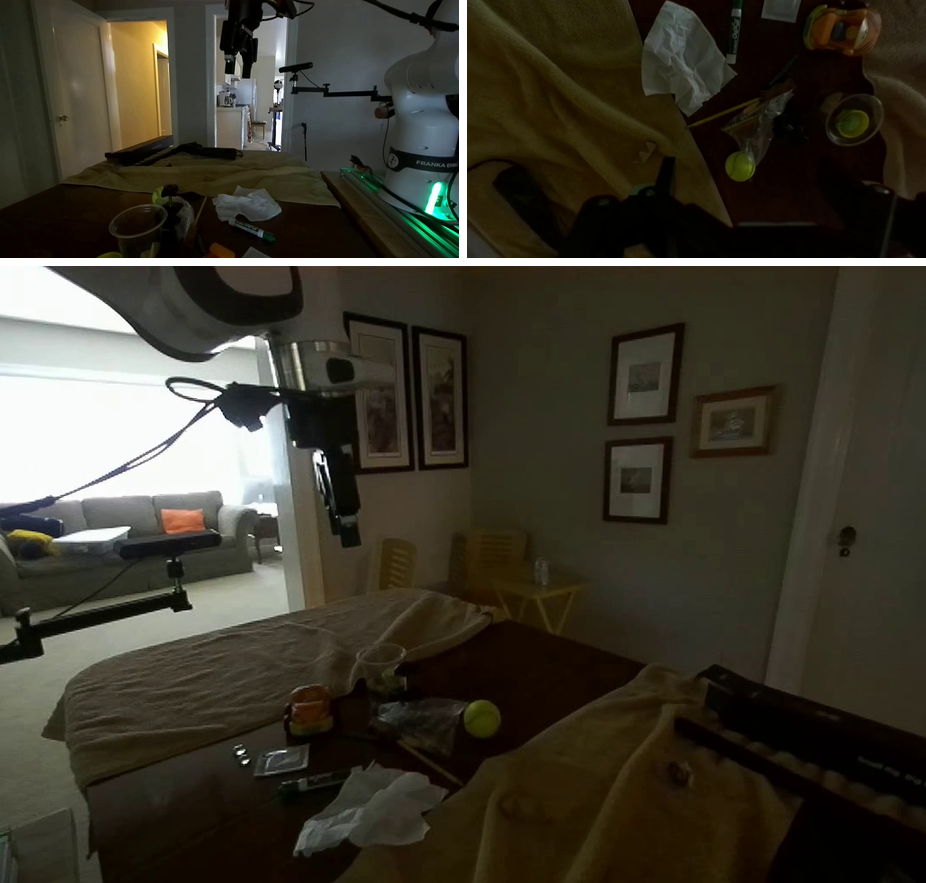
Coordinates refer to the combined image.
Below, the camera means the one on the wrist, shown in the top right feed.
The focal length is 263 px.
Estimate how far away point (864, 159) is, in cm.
60.3
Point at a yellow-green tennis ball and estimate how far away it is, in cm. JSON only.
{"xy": [739, 166], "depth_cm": 53.7}
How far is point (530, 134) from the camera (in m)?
0.55
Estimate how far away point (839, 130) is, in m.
0.53
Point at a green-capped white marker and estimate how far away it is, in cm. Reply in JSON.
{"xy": [734, 36], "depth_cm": 47.1}
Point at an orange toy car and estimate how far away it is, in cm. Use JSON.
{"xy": [844, 30], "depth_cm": 43.1}
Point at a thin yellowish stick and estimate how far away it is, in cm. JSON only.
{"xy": [723, 112], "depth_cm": 54.4}
